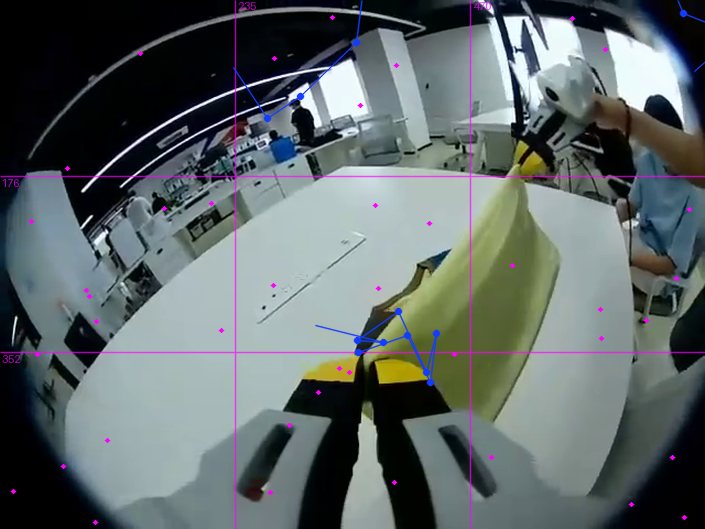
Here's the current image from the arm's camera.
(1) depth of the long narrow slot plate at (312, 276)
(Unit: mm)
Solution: 463
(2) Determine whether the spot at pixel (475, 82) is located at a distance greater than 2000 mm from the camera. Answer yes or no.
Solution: yes
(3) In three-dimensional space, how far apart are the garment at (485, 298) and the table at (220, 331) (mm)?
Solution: 470
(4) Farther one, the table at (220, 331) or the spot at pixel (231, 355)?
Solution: table at (220, 331)
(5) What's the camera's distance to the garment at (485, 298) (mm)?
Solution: 166
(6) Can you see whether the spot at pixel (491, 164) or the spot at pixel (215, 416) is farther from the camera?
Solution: spot at pixel (491, 164)
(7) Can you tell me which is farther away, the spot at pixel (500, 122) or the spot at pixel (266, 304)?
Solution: spot at pixel (500, 122)
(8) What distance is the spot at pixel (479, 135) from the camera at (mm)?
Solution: 1796
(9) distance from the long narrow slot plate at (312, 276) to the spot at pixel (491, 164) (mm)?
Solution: 3014
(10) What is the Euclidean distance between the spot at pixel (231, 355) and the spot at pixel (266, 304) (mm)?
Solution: 126
